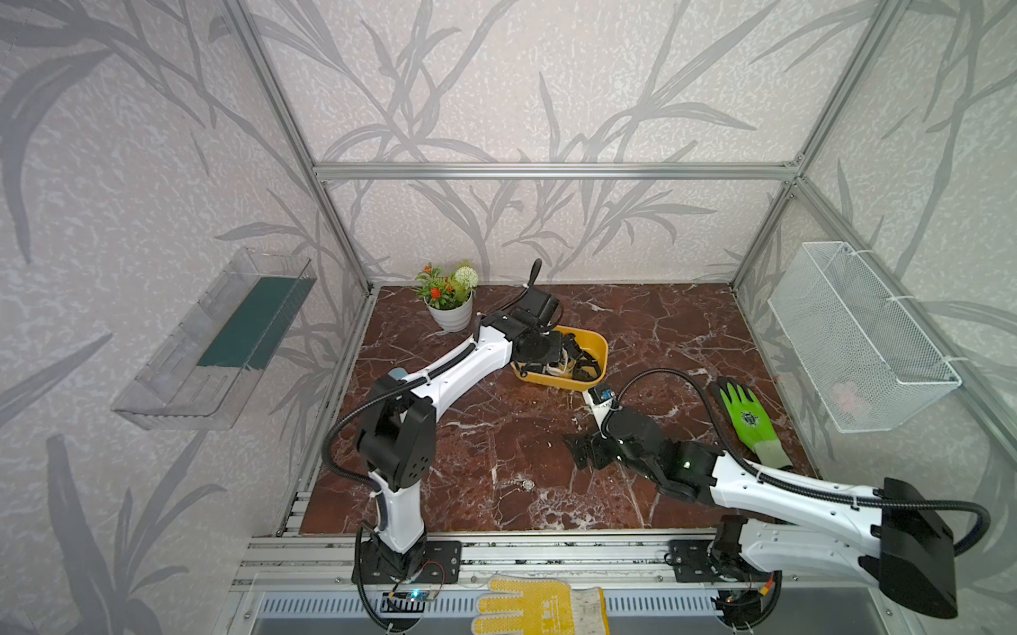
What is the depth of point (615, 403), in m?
0.672
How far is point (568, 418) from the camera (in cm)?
94.4
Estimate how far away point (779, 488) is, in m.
0.491
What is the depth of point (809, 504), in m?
0.467
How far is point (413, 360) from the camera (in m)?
1.056
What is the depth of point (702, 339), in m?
1.099
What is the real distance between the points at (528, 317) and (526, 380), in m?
0.347
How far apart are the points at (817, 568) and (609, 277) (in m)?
0.885
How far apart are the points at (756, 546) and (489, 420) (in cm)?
57.7
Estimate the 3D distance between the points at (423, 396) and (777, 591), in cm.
74.0
